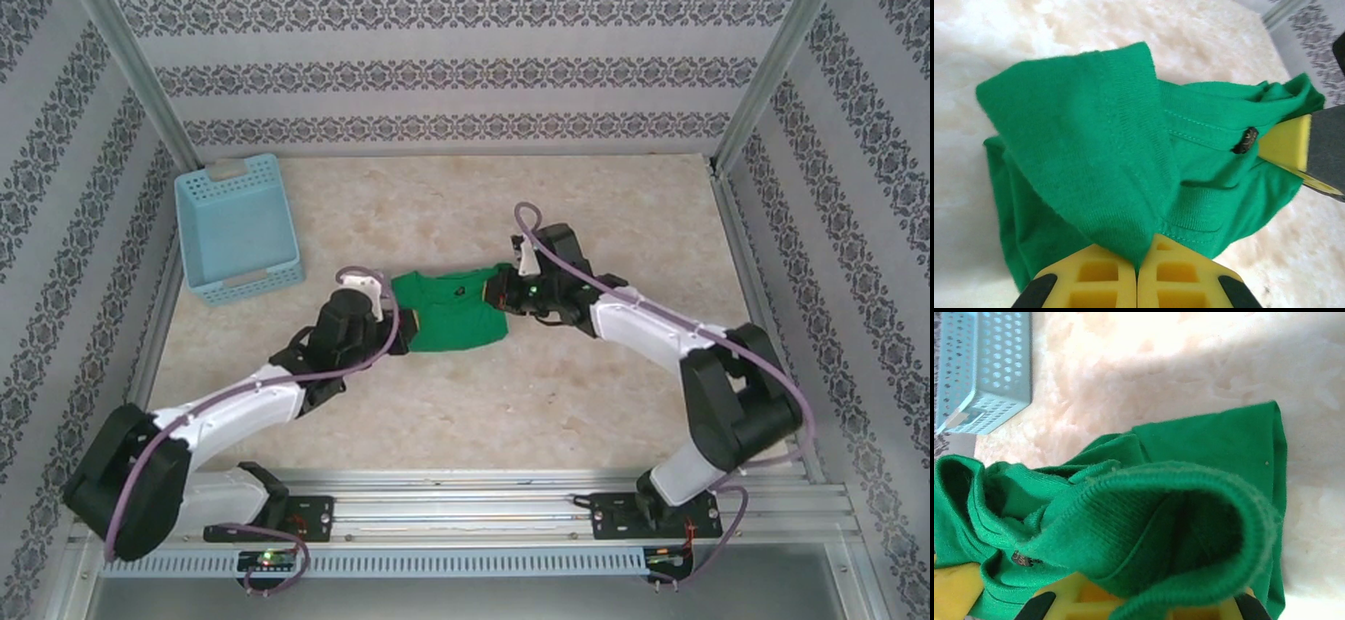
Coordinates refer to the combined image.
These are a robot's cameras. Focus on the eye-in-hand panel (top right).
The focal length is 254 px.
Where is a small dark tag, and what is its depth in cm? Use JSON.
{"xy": [1245, 140], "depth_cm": 13.5}
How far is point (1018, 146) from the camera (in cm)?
7.1
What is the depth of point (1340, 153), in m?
0.144
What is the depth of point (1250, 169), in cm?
16.8
